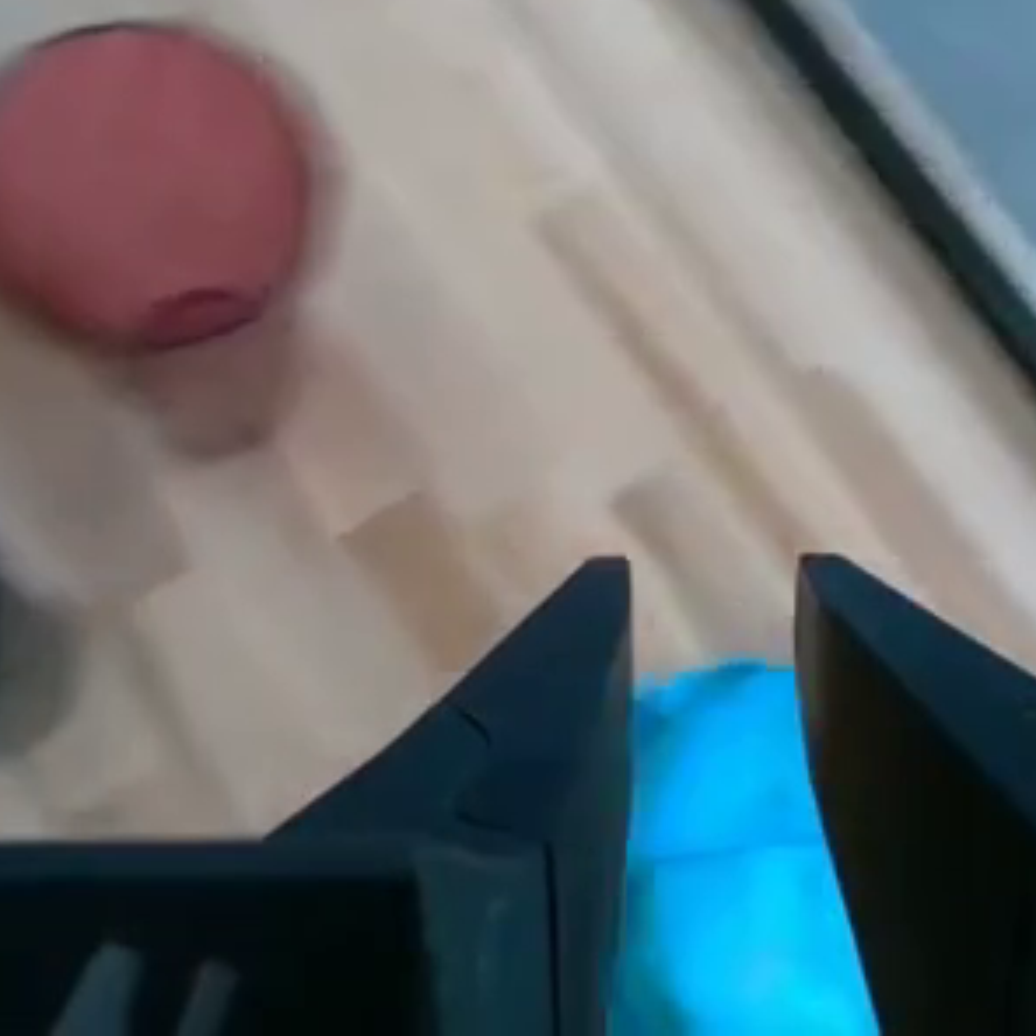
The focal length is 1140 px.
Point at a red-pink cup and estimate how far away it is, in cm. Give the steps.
Pixel: (134, 176)
Endpoints: (131, 26), (131, 351)
Apparent span = 351 − 26 = 325 px
Physical span ≈ 8.4 cm
Depth = focal length × physical span / apparent span = 1140 × 8.4 / 325 = 29.5 cm
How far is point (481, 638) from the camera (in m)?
0.421
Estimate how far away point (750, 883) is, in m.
0.372
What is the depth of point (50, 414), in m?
0.410
